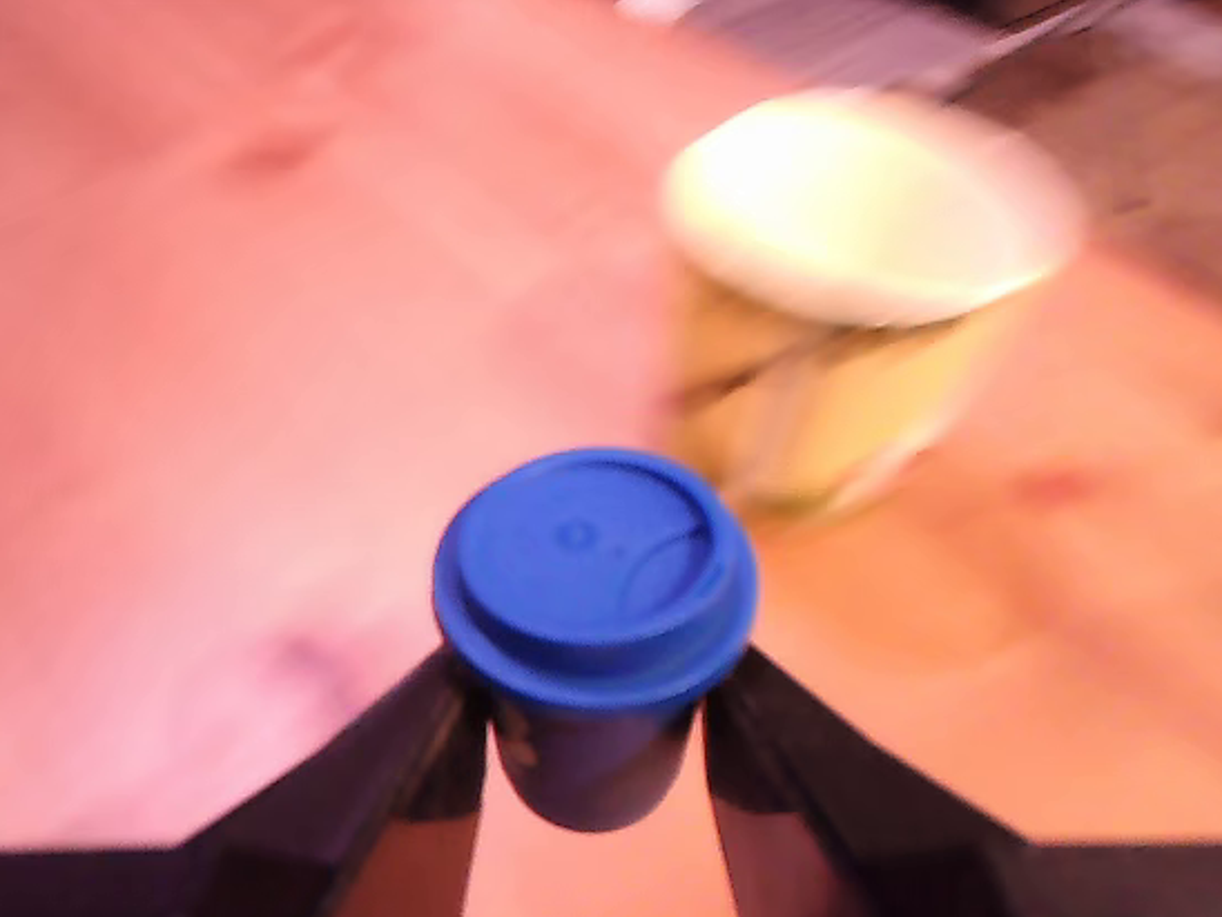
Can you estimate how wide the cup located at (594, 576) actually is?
31 mm.
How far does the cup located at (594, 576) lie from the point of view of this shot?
101 mm.
